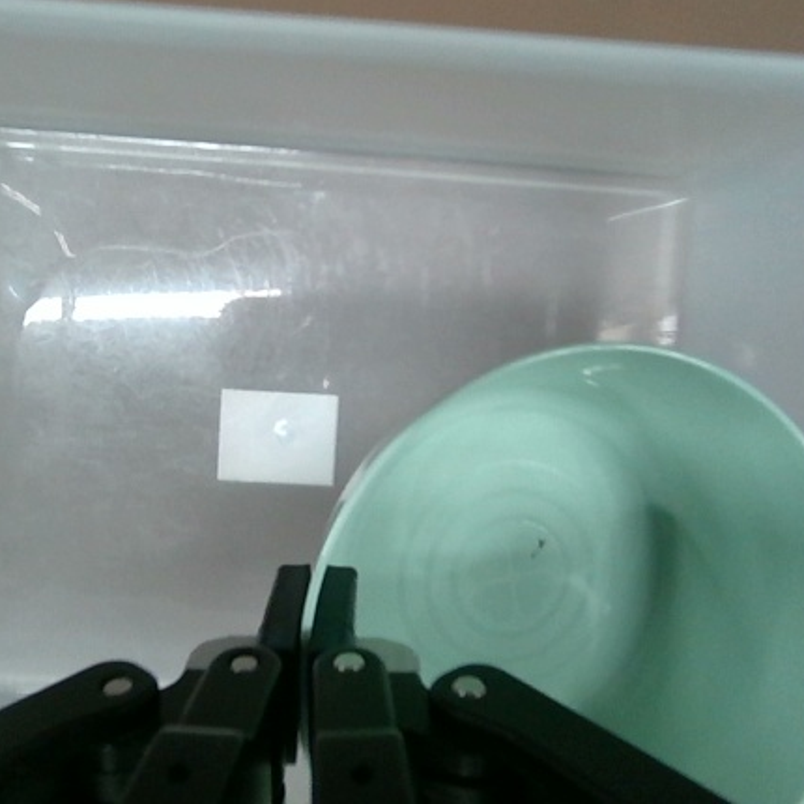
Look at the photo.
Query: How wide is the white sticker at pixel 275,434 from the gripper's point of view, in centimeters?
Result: 4.5 centimeters
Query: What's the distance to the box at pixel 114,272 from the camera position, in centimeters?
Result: 27.4 centimeters
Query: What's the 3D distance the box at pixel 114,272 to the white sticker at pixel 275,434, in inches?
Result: 3.4 inches
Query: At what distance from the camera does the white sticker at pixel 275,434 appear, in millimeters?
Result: 280 millimeters
